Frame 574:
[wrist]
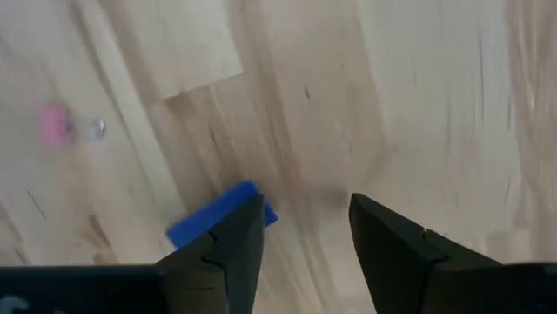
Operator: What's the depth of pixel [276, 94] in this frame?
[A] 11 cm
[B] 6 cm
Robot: [A] 11 cm
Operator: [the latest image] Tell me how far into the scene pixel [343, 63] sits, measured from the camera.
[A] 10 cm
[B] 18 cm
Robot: [A] 10 cm
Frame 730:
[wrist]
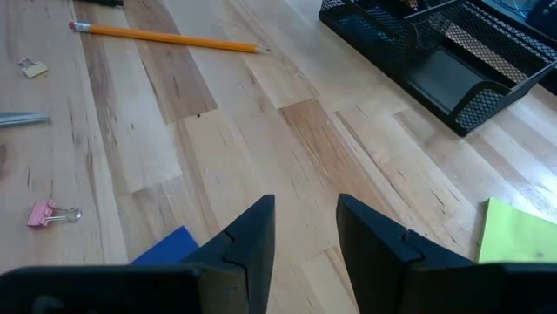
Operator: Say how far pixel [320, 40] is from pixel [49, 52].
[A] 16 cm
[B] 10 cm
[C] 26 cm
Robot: [C] 26 cm
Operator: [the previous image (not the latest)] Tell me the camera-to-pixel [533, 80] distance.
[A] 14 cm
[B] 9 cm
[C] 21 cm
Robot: [B] 9 cm
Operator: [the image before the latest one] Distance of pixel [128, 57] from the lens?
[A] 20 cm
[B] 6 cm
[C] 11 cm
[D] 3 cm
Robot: [C] 11 cm
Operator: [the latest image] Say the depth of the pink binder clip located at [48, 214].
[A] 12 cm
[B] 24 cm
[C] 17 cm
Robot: [C] 17 cm
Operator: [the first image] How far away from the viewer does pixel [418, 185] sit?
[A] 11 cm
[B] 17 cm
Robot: [A] 11 cm
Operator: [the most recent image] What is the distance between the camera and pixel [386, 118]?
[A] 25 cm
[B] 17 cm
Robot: [A] 25 cm
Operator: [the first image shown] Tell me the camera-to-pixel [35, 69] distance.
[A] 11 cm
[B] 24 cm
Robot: [A] 11 cm
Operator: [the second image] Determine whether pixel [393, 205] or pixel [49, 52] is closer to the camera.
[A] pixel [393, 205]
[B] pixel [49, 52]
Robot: [A] pixel [393, 205]
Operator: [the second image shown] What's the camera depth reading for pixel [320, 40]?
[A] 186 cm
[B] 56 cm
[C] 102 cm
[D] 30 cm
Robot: [D] 30 cm
